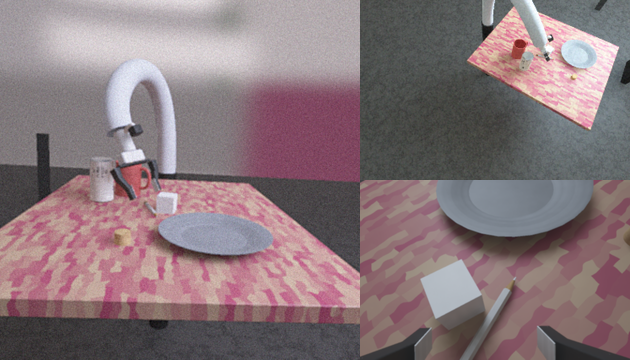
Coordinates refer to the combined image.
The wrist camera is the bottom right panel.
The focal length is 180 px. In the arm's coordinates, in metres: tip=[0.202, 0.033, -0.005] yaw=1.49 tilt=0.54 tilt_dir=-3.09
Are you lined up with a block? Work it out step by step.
Block: at (453, 295)
Spot straight below the gripper: (487, 344)
Offset right in the image ~ -0.028 m
Offset up in the image ~ 0.037 m
Image right, in the arm's axes = (cos(yaw), sin(yaw)) = (cos(1.49), sin(1.49)) = (0.081, 0.997)
Image up, in the arm's axes = (-sin(yaw), cos(yaw)) = (-0.997, 0.081)
Move = offset right * image right + offset up * image up = -0.028 * (0.081, 0.997) + 0.037 * (-0.997, 0.081) = (-0.039, -0.025) m
Target = tip + move = (0.202, 0.033) + (-0.039, -0.025) = (0.163, 0.008) m
Distance to move = sqrt((-0.039)**2 + (-0.025)**2) = 0.046 m
Lined up (within 0.02 m)? 0.046 >= 0.02, so no
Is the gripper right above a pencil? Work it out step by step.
Pencil: at (488, 323)
Spot straight below the gripper: (487, 344)
Offset right in the image ~ 0.001 m
Offset up in the image ~ 0.019 m
Image right, in the arm's axes = (cos(yaw), sin(yaw)) = (cos(1.49), sin(1.49)) = (0.081, 0.997)
Image up, in the arm's axes = (-sin(yaw), cos(yaw)) = (-0.997, 0.081)
Move = offset right * image right + offset up * image up = 0.001 * (0.081, 0.997) + 0.019 * (-0.997, 0.081) = (-0.019, 0.003) m
Target = tip + move = (0.202, 0.033) + (-0.019, 0.003) = (0.183, 0.036) m
Distance to move = sqrt((-0.019)**2 + 0.003**2) = 0.019 m
Lined up (within 0.02 m)? 0.019 < 0.02, so yes
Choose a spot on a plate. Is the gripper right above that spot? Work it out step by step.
Plate: at (513, 204)
Spot straight below the gripper: (487, 344)
Offset right in the image ~ 0.046 m
Offset up in the image ~ 0.201 m
Image right, in the arm's axes = (cos(yaw), sin(yaw)) = (cos(1.49), sin(1.49)) = (0.081, 0.997)
Image up, in the arm's axes = (-sin(yaw), cos(yaw)) = (-0.997, 0.081)
Move = offset right * image right + offset up * image up = 0.046 * (0.081, 0.997) + 0.201 * (-0.997, 0.081) = (-0.197, 0.062) m
Target = tip + move = (0.202, 0.033) + (-0.197, 0.062) = (0.005, 0.095) m
Distance to move = sqrt((-0.197)**2 + 0.062**2) = 0.207 m
Lined up (within 0.02 m)? 0.207 >= 0.02, so no
